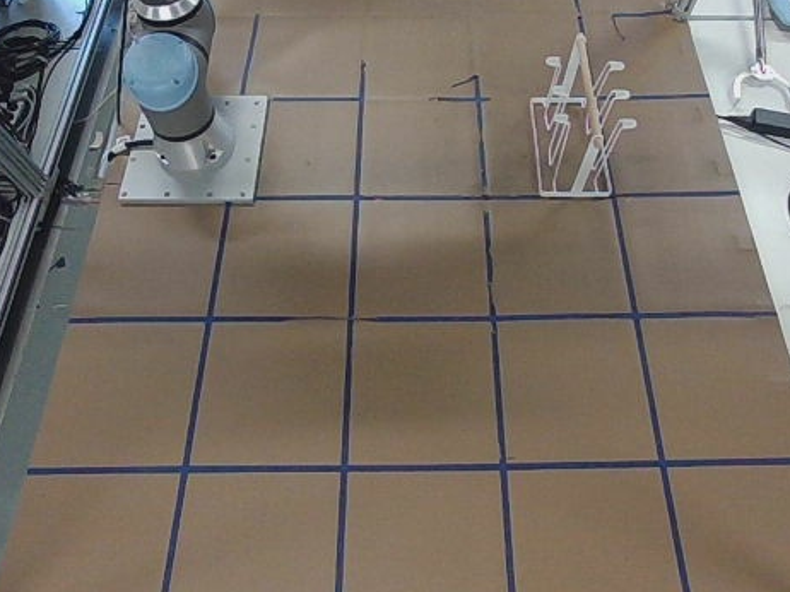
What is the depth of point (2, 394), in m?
1.825
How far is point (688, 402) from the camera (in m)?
0.985
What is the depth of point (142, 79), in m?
1.021
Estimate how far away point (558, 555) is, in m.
0.887
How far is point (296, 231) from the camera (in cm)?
114.9
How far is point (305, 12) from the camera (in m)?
1.431
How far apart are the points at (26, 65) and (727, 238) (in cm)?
229.1
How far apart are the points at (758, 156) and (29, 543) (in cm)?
145.5
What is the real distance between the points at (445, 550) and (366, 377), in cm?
27.6
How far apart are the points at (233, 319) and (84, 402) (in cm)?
25.8
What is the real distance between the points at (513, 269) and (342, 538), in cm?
50.5
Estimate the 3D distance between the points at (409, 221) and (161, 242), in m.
0.450
